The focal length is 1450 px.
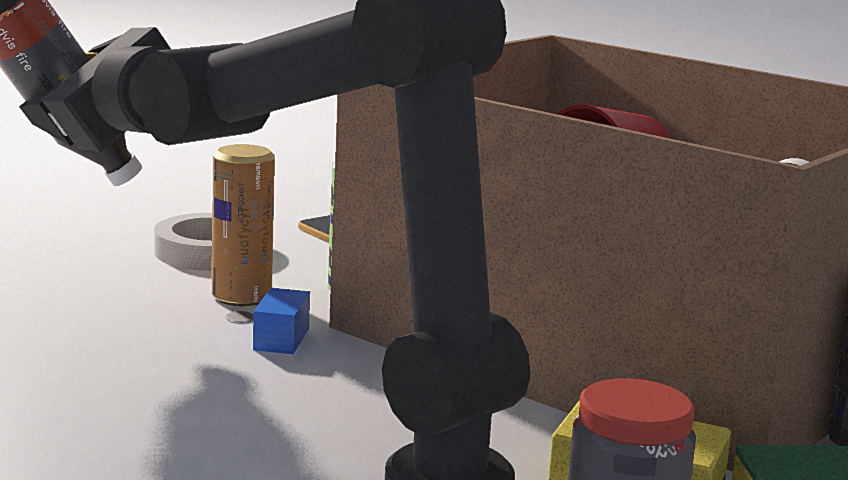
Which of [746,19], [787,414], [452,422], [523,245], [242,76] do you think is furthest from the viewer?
[746,19]

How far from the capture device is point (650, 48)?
2.668m

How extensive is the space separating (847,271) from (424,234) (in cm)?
34.2

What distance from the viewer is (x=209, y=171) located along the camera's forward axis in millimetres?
1683

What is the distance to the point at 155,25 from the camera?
2624 mm

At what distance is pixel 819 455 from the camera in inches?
37.50

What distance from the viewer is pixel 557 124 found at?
1.035 metres

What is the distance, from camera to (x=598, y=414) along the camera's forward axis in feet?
2.723

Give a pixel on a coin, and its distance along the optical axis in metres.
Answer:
(239, 317), 1.230 metres

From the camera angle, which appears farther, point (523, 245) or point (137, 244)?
point (137, 244)

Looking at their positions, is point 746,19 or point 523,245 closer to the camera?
point 523,245

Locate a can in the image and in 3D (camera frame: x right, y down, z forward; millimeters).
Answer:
(242, 223), at (-154, -14, 1235)

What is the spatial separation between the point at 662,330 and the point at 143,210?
2.267 ft

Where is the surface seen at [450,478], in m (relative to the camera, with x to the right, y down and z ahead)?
(0.016, 0.146, 0.888)

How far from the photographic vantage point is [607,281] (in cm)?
103.5

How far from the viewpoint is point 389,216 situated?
45.47 inches

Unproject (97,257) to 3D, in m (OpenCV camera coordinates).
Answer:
(-0.308, 0.016, 1.367)

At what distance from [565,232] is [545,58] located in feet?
1.200

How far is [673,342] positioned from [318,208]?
2.068 ft
